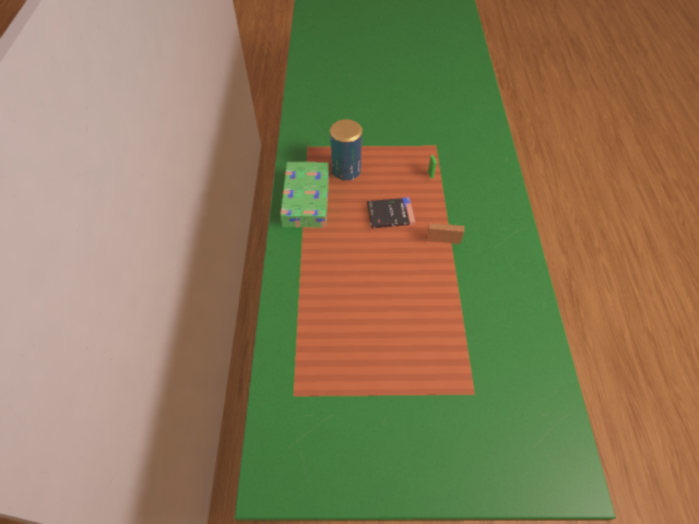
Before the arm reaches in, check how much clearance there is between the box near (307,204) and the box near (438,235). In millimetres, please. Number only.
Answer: 206
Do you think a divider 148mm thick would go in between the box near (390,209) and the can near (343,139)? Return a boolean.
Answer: false
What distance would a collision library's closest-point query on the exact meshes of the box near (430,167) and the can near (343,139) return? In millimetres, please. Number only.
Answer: 149
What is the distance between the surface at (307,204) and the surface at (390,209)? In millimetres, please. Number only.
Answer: 174
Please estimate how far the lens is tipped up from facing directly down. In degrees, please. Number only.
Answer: 34
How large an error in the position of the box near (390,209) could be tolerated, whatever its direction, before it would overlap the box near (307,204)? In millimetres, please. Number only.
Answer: 85
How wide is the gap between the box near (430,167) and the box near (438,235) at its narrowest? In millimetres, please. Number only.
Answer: 159
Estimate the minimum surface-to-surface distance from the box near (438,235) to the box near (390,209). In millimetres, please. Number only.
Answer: 35
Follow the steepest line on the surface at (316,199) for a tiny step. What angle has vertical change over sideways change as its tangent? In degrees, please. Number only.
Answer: 0
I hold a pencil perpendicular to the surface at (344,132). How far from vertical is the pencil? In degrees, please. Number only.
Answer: 1
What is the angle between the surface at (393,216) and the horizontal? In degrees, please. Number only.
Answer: 0
